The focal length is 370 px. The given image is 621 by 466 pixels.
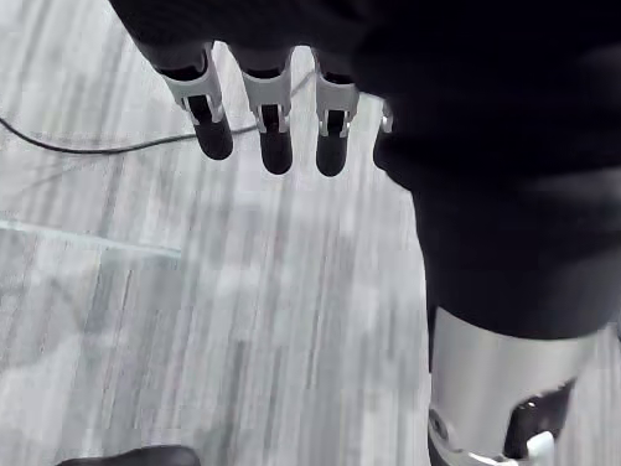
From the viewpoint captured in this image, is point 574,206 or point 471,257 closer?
point 574,206

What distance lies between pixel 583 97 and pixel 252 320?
64.5 centimetres

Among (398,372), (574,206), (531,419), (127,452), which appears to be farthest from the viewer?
(398,372)

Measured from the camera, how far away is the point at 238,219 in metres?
0.701

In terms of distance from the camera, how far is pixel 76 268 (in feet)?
2.028

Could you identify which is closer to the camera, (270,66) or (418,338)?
(270,66)

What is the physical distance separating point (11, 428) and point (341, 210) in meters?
0.608

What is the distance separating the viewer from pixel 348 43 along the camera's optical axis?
8.8 centimetres

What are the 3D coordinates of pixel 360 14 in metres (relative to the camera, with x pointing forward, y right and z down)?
(0.080, 0.011, -0.048)

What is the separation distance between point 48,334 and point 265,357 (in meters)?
0.326

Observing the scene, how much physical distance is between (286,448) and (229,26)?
2.386ft

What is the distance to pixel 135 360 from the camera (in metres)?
0.625

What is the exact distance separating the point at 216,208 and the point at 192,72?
57.6 cm

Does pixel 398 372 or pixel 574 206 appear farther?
pixel 398 372

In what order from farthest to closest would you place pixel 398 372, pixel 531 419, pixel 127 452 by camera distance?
1. pixel 398 372
2. pixel 127 452
3. pixel 531 419

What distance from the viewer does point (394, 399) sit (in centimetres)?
76.2

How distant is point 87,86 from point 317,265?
50.3 centimetres

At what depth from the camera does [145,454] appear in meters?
0.588

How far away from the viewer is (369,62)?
87 millimetres

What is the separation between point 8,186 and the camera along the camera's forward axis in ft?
1.982

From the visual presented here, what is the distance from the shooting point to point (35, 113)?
633 mm

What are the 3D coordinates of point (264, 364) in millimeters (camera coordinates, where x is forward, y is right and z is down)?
(687, -80, 234)

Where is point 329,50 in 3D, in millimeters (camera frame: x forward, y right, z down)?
(90, 5, -45)
